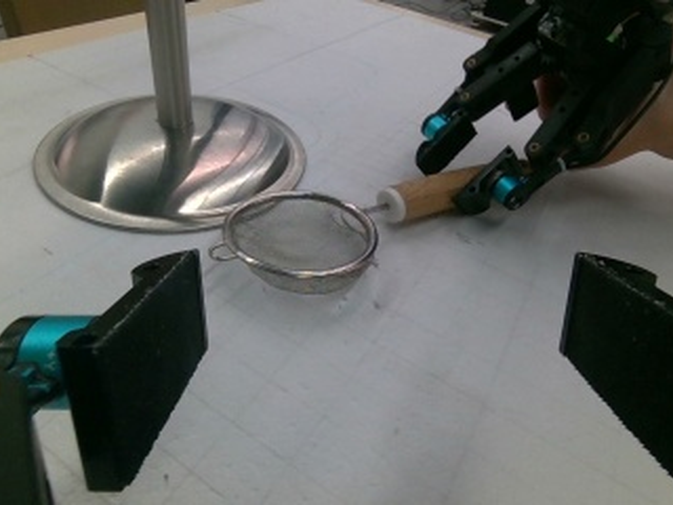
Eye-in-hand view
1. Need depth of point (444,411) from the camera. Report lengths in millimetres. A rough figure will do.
Roughly 169 mm
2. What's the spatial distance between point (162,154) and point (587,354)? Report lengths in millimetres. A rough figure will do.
Roughly 233 mm
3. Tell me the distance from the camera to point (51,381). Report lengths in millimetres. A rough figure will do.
Roughly 72 mm
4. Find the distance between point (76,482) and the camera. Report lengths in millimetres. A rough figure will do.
Roughly 131 mm
